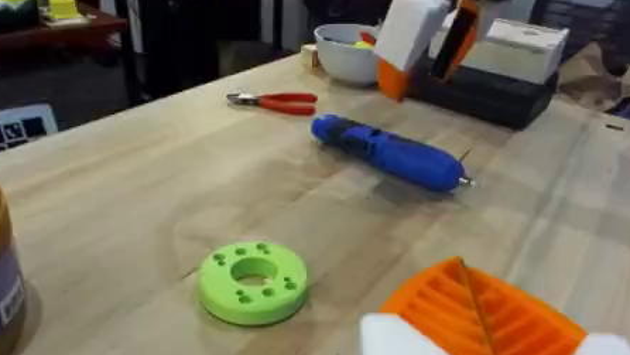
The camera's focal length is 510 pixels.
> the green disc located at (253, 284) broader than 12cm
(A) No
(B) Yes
A
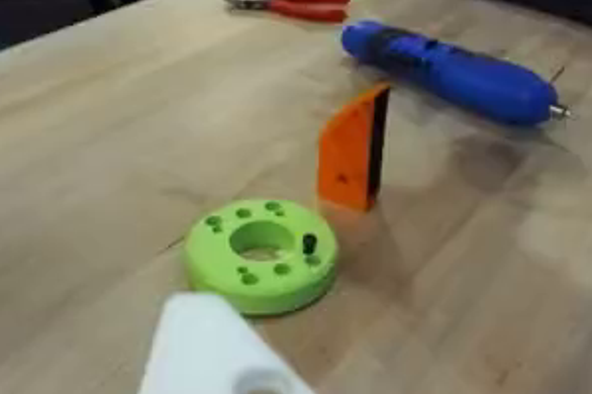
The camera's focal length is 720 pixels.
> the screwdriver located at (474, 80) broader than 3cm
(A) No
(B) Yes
B
